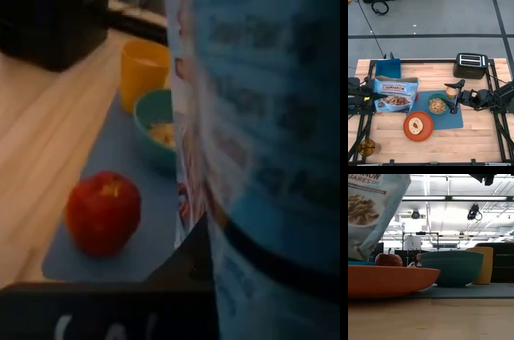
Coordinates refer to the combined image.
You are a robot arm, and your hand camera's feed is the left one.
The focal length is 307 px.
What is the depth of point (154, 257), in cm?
34.8
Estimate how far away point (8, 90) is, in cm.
48.6
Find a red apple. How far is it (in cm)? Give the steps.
Location: (103, 211)
Endpoints: (76, 246), (126, 179)
Apparent size = sqrt((126 - 76)^2 + (246 - 179)^2) = 84 px
Physical size ≈ 8.3 cm
Depth = focal length * physical size / apparent size = 307 * 8.3 / 84 = 30.3 cm
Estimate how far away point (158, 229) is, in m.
0.38
